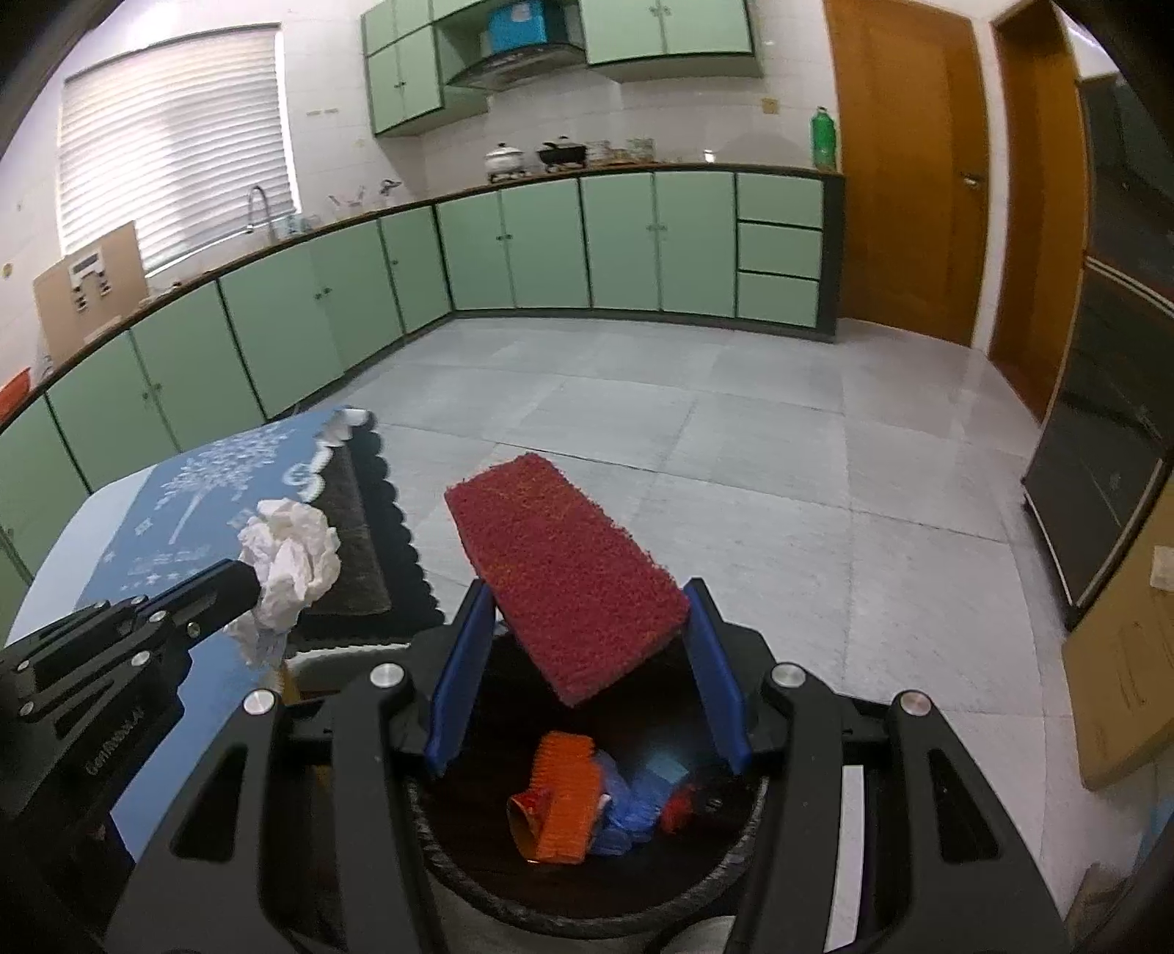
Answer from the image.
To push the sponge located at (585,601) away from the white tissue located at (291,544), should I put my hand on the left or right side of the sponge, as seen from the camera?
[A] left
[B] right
A
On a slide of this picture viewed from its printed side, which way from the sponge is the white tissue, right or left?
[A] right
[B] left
B
